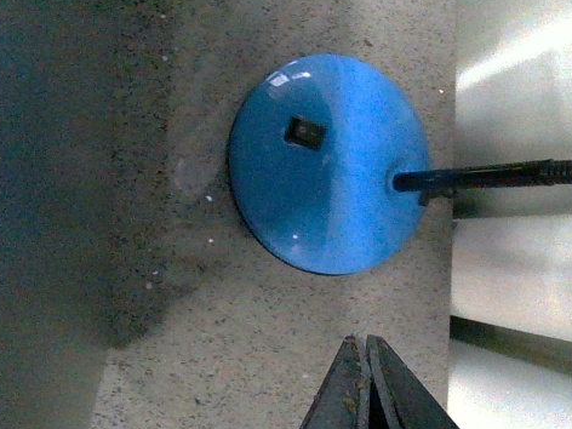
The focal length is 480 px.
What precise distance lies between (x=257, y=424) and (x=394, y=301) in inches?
4.83

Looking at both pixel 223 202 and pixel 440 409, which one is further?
pixel 223 202

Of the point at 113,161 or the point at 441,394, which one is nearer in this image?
the point at 113,161

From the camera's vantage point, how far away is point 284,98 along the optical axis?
11.37 inches

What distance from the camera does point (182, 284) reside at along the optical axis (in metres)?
0.278

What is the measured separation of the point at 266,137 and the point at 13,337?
19.8 centimetres

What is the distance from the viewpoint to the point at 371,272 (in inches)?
12.78

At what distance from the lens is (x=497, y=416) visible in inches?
11.72

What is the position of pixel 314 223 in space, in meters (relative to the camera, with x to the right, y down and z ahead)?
(0.017, 0.006, 0.291)

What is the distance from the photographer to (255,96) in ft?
0.947

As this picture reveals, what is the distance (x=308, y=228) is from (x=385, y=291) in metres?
0.080

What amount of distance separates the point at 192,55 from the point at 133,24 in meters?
0.034

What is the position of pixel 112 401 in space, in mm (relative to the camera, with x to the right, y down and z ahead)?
(-94, 102, 261)

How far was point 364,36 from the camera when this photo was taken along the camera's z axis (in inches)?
13.04

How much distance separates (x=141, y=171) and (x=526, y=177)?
19.7cm

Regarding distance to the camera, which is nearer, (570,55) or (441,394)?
(570,55)

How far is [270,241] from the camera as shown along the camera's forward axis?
0.289 meters

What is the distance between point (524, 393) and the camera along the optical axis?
0.290 m

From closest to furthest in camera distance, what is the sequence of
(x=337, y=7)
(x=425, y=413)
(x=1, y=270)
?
1. (x=425, y=413)
2. (x=1, y=270)
3. (x=337, y=7)

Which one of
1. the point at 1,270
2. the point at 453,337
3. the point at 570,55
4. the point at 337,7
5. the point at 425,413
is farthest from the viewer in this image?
the point at 453,337

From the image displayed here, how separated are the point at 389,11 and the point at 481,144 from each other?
0.376 feet

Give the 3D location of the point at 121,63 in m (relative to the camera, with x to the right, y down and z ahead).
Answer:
(-0.089, -0.082, 0.272)

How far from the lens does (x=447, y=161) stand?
1.157 feet
